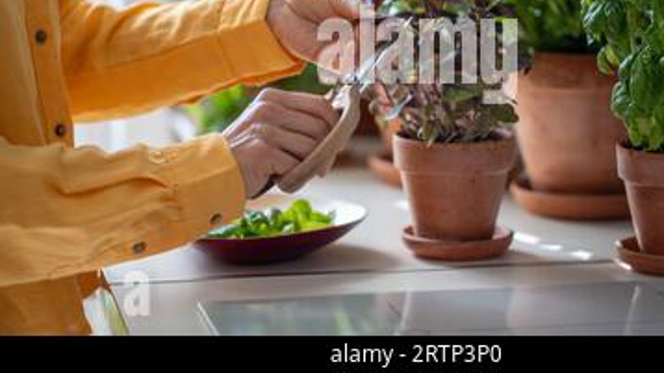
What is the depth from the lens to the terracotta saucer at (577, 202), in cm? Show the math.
Edge pixels: (510, 193), (629, 213)
Physical span parallel to the image plane ≈ 13.5 cm
Span in pixels = √((629 − 510)² + (213 − 193)²) = 121 px
Focal length ≈ 2200 px
Depth = focal length × physical span / span in pixels = 2200 × 13.5 / 121 = 245.5 cm
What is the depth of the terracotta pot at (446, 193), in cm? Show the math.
Edge pixels: (393, 156), (516, 156)
Physical span parallel to the image plane ≈ 12.9 cm
Span in pixels = 516 − 393 = 123 px
Depth = focal length × physical span / span in pixels = 2200 × 12.9 / 123 = 230.7 cm
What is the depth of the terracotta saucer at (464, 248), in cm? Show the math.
Edge pixels: (403, 241), (512, 242)
Physical span parallel to the image plane ≈ 11.4 cm
Span in pixels = √((512 − 403)² + (242 − 241)²) = 109 px
Depth = focal length × physical span / span in pixels = 2200 × 11.4 / 109 = 230.1 cm
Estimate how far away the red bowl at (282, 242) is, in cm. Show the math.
Edge pixels: (207, 254), (358, 204)
Physical span parallel to the image plane ≈ 16.6 cm
Span in pixels = √((358 − 207)² + (254 − 204)²) = 159 px
Depth = focal length × physical span / span in pixels = 2200 × 16.6 / 159 = 229.7 cm
